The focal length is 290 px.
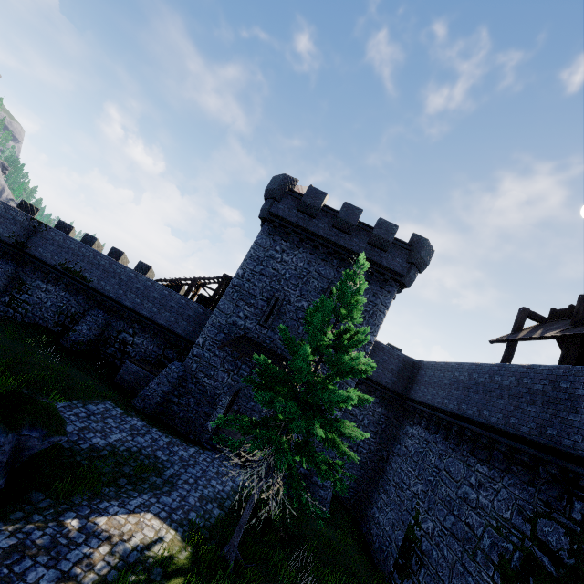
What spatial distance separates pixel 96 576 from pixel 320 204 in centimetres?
1836

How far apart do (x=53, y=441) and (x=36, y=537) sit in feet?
8.17

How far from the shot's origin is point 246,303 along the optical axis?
18531 mm

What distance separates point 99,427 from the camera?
41.0 feet

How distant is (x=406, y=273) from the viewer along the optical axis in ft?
60.5

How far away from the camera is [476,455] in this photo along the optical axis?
11680mm

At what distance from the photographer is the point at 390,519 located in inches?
599

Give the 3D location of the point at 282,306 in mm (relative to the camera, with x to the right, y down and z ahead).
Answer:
(-607, 896, 18500)

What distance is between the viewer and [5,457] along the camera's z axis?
717 centimetres

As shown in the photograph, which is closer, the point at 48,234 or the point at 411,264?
the point at 411,264

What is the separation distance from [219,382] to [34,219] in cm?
2001

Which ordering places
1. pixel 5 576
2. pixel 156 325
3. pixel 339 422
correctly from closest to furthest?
1. pixel 5 576
2. pixel 339 422
3. pixel 156 325

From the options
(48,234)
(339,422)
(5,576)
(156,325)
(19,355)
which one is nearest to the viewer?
(5,576)

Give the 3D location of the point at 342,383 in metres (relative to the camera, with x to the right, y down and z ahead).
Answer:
(3.03, 5.49, 17.48)

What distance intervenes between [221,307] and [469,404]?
1405cm

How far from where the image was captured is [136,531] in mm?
8336

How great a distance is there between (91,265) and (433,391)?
25.1 m

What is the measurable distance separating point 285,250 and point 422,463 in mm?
14201

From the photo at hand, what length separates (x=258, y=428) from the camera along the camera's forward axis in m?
9.37

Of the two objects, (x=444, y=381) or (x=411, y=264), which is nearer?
(x=444, y=381)

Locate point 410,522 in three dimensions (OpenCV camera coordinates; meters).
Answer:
(5.50, 10.73, 13.59)

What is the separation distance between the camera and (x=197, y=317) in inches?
845
